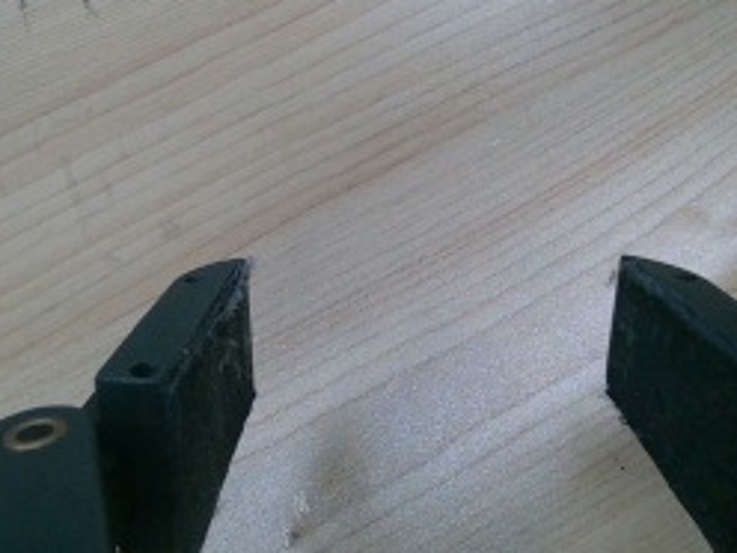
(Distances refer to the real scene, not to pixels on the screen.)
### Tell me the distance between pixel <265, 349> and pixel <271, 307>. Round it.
roughly 1 cm

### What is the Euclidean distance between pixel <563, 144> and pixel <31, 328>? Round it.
Close to 14 cm.

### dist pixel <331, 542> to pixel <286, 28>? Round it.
Somewhere around 14 cm.

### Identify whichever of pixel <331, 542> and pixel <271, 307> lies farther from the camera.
I think pixel <271, 307>.

